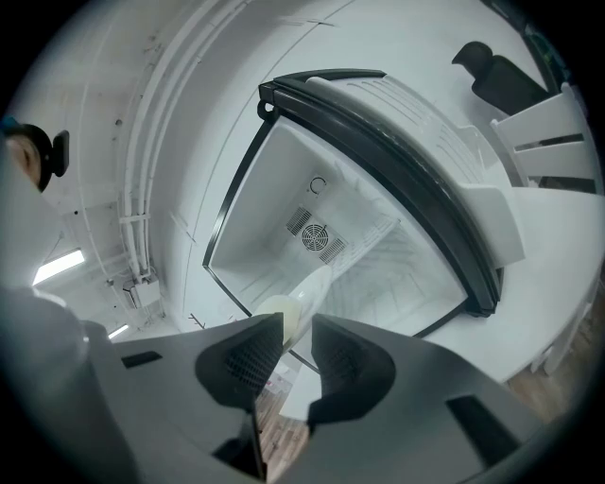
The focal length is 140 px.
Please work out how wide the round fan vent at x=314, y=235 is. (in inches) Around 3.0 in.
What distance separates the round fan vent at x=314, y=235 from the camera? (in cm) Around 41.9 cm.
